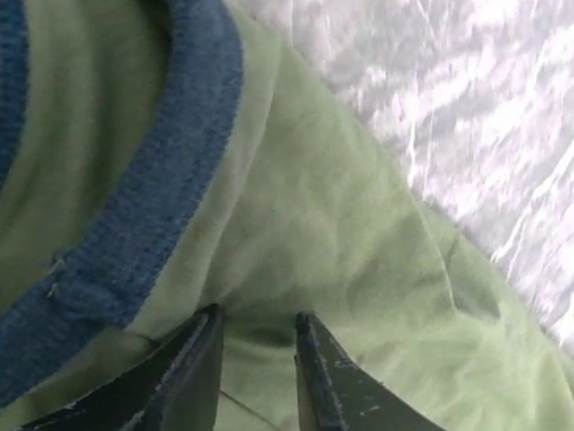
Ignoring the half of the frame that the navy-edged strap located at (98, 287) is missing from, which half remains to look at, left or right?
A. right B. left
B
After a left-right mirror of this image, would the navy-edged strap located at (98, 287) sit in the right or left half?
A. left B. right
B
